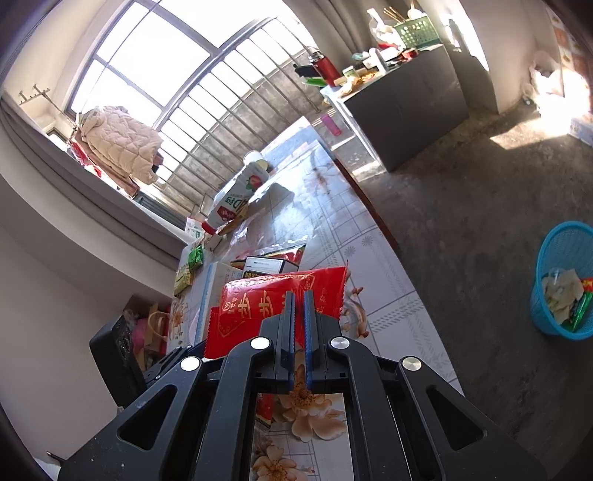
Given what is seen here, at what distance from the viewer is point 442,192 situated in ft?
2.39

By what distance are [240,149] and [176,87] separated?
97.2 centimetres

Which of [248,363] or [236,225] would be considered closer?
[248,363]

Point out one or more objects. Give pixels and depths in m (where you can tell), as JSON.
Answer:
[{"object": "red snack wrapper", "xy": [259, 299], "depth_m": 0.145}, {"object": "basket", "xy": [559, 252]}]

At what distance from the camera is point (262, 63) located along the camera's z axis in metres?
1.49

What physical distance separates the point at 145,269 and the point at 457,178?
169.4 centimetres

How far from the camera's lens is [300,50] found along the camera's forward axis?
56.86 inches

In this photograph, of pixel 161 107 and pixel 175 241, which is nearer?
pixel 175 241

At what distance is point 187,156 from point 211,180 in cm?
37.9

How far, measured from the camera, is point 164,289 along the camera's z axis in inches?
48.21

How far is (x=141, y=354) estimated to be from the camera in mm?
998

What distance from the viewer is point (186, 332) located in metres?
0.46

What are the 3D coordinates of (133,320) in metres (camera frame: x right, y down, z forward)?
(-1.127, 0.517, 1.137)

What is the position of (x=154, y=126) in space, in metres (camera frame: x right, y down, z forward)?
(-1.468, -1.155, 1.670)

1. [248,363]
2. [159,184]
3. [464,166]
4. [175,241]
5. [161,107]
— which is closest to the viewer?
[248,363]

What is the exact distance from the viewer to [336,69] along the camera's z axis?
814 mm

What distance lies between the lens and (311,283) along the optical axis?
140 millimetres

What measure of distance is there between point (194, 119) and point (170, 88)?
1.523 ft
